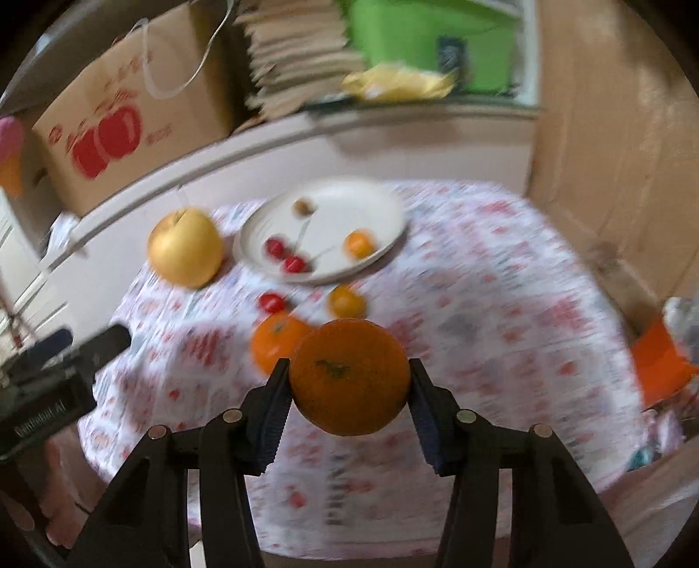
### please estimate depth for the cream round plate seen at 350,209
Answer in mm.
326 millimeters or so.

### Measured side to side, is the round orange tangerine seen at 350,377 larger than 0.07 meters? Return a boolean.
False

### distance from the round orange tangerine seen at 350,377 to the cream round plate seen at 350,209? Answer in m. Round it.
It comes to 0.27 meters.

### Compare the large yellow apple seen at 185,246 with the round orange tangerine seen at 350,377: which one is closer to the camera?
The round orange tangerine is the nearer one.

